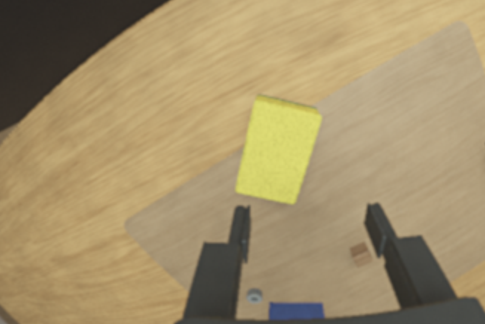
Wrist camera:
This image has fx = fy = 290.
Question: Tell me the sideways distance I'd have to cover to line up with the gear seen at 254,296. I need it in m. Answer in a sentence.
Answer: Measured sideways from the fingers, the position of the gear seen at 254,296 is 0.049 m left.

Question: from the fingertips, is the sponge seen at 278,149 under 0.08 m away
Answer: no

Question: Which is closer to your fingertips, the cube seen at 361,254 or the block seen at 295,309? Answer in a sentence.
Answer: Between the cube seen at 361,254 and the block seen at 295,309, my fingertips are closest to the cube.

